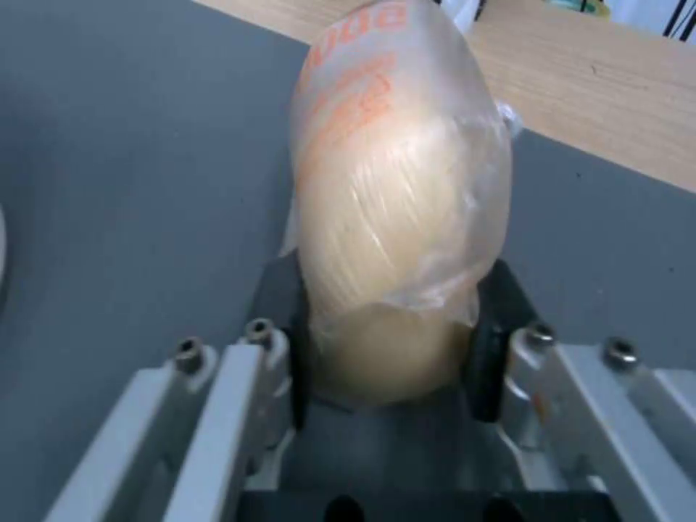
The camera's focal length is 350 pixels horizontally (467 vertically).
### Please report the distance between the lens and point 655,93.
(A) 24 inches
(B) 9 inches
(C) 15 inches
B

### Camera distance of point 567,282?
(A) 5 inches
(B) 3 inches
A

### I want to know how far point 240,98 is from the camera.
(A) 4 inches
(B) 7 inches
B

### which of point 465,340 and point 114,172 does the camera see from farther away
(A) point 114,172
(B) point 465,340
A

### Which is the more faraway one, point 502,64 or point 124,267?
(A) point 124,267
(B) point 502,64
B

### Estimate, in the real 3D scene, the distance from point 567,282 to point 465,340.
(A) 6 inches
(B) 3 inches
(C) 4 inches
B

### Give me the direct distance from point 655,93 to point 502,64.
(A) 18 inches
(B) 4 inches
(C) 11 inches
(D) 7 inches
B

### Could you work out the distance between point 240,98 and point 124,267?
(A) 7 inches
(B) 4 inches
B

